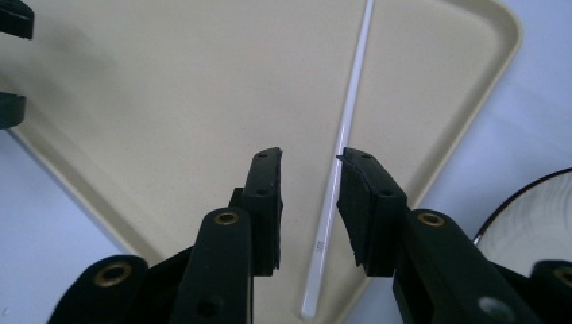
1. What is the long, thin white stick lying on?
It is lying on a beige tray.
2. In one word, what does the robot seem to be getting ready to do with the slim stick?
Grasping
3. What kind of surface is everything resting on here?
A pale bluish-white flat surface
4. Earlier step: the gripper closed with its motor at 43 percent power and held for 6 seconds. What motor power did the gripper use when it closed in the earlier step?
The gripper closed at 43 percent power.
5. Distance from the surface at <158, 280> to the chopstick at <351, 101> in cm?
Approx. 18.0 centimetres.
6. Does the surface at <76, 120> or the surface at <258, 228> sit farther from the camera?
The surface at <76, 120>.
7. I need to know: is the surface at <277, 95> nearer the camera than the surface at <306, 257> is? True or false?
False.
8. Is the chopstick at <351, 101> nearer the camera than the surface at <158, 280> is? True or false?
False.
